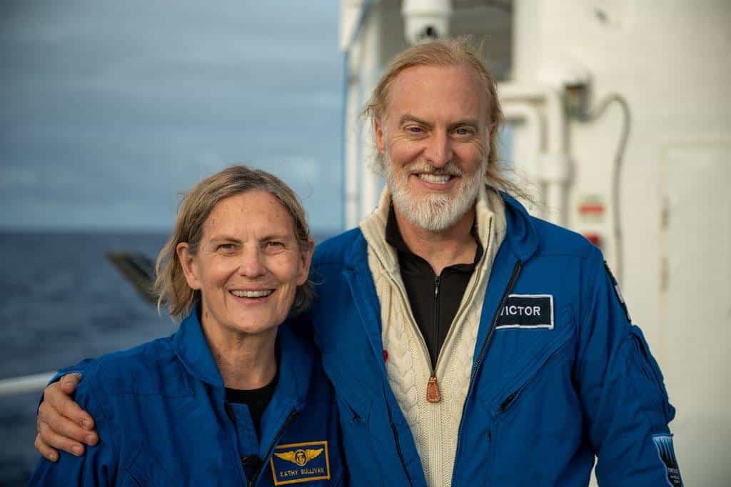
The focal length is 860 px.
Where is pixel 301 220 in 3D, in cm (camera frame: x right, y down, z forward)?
(-19, -7, 250)

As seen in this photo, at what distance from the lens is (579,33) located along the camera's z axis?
4730mm

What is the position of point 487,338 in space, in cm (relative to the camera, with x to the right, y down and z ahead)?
(35, 27, 246)

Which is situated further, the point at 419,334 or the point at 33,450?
the point at 33,450

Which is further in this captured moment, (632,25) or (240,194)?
(632,25)

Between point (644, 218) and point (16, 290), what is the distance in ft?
203

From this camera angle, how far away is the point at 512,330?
248 centimetres

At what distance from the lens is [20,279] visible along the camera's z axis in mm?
67875

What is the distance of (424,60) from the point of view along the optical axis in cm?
269

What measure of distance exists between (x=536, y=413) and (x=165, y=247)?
1.18 m

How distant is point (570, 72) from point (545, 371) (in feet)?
8.60

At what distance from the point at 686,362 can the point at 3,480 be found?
19.5 meters

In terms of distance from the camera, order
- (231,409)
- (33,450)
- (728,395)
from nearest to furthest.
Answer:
(231,409) < (728,395) < (33,450)

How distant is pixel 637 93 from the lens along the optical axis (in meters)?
4.62

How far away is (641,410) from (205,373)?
1214 millimetres

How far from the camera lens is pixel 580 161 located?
4746mm

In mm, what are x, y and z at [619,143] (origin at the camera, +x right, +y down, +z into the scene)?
(1374, -539, 4641)

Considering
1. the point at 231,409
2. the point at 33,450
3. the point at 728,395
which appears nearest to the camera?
the point at 231,409

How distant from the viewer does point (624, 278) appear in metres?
4.66

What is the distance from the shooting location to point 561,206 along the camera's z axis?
15.6 ft

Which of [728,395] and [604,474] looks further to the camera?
[728,395]

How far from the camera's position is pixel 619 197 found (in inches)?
183

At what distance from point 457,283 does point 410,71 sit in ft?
2.26
